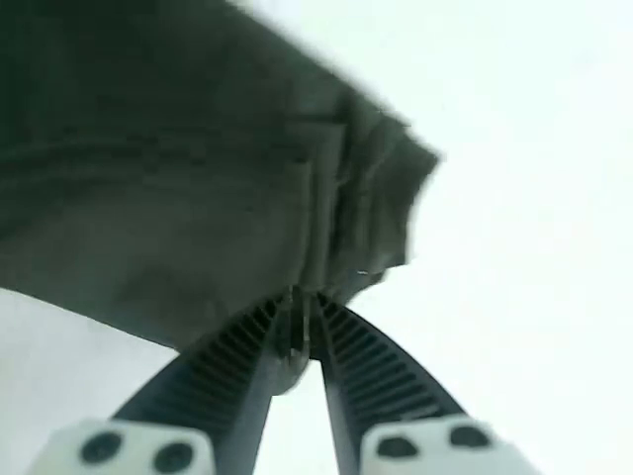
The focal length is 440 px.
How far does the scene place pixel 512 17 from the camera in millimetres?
187

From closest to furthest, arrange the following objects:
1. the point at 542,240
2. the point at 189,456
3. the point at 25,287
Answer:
the point at 189,456, the point at 25,287, the point at 542,240

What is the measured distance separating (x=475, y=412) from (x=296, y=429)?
0.088 metres

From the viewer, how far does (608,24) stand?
0.193 meters

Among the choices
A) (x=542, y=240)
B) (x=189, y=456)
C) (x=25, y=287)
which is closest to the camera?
(x=189, y=456)

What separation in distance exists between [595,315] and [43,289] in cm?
24.9

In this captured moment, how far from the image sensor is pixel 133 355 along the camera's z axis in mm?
189

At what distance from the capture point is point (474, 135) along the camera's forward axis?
0.195 meters

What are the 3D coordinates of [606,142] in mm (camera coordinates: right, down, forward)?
(128, -43, 205)

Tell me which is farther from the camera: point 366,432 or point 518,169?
point 518,169

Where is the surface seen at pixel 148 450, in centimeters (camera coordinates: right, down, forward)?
(-2.8, 3.4, 7.1)

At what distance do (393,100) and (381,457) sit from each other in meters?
0.149

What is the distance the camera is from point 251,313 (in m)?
0.117

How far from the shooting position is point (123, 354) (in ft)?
0.619

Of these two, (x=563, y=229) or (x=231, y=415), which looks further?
(x=563, y=229)

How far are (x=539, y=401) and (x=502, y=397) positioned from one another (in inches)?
0.80

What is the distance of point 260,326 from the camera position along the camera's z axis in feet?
0.371

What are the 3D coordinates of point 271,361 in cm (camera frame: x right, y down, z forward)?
(-1.4, 3.1, 11.1)

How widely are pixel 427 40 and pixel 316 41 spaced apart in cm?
4.6

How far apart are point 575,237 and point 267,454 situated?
176 millimetres

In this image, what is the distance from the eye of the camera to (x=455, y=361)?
0.699ft

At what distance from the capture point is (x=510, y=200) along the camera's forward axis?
20.3cm

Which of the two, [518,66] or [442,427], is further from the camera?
[518,66]
